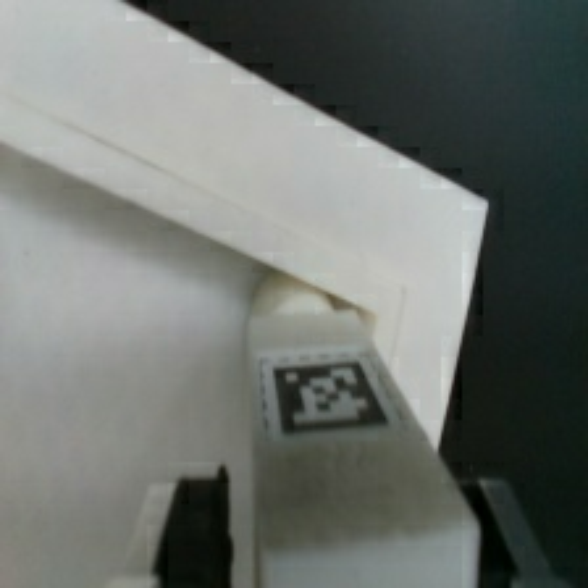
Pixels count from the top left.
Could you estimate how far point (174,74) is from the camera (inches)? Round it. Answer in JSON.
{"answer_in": 4}
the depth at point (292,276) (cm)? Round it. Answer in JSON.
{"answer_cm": 13}
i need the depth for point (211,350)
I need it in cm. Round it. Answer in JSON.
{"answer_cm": 15}
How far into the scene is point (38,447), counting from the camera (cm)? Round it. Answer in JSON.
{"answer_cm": 14}
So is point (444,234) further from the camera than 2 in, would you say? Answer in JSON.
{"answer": true}
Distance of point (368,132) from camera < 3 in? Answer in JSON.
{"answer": false}
